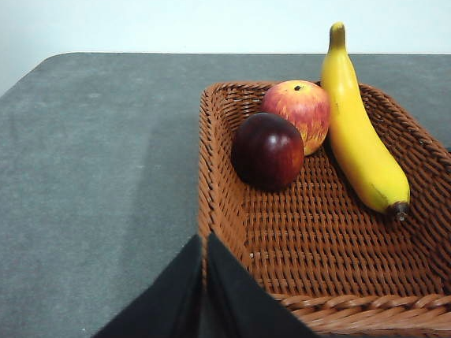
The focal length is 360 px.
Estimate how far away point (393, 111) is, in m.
0.350
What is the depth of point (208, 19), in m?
0.664
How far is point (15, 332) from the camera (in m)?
0.219
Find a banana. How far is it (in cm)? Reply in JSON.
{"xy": [376, 177], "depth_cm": 28.5}
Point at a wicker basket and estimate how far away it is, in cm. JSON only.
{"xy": [353, 270], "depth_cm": 25.2}
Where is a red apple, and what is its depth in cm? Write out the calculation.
Position in the image: (299, 101)
Opposite edges: (276, 84), (326, 133)
Size in the image = √((326 - 276)² + (133 - 84)²) = 70 px
Physical size ≈ 6.8 cm
Depth = focal length · physical size / size in the image = 360 · 6.8 / 70 = 35.0 cm
